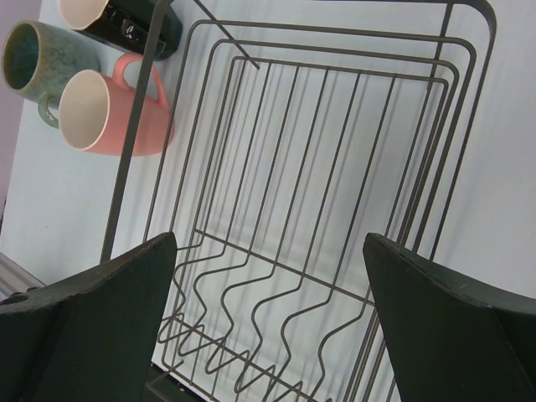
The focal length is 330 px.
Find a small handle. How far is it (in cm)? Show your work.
Location: (43, 108)
Edge pixels: (43, 94), (50, 125)
Size in pixels = sqrt((50 - 43)**2 + (125 - 94)**2) = 32 px
Actual size ~ 4.1 cm
Depth = focal length * actual size / size in pixels = 330 * 4.1 / 32 = 42.3 cm
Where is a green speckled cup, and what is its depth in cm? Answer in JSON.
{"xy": [43, 54], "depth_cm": 39.4}
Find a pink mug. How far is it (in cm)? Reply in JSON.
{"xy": [95, 104], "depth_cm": 36.6}
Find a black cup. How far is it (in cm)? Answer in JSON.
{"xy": [115, 23], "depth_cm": 31.8}
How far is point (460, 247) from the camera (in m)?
0.265
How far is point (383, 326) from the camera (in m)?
0.124
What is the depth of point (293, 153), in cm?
33.2
